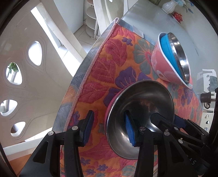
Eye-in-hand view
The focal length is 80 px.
(1) How far back from the lens is the spot at column 110, row 87? Measure in metres. Roughly is fine.
Solution: 0.13 meters.
(2) How far back from the lens is the floral cloth at column 109, row 57? Measure in metres. Roughly is fine.
Solution: 0.14 meters.
(3) How far back from the lens is the spot at column 49, row 78? Measure in metres. Roughly is fine.
Solution: 0.15 meters.
(4) How far back from the lens is the spot at column 102, row 40? Measure in metres. Roughly is fine.
Solution: 0.14 meters.
